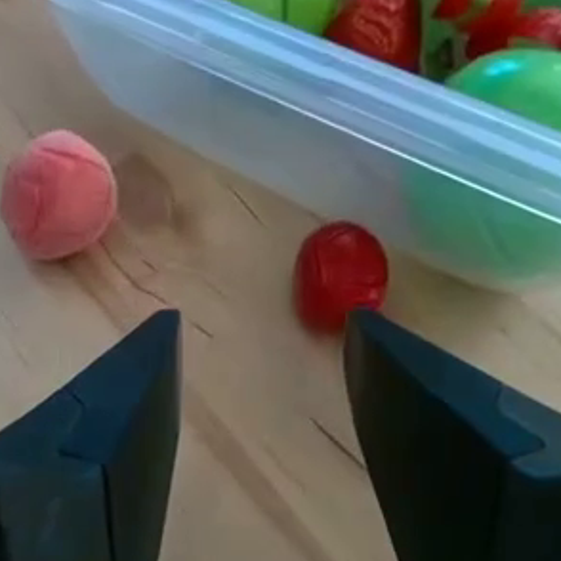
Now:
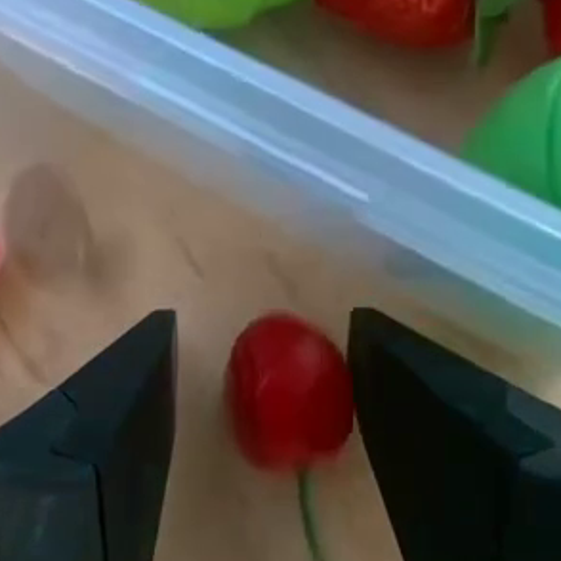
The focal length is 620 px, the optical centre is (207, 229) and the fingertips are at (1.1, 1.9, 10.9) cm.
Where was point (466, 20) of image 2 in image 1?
[415, 58]
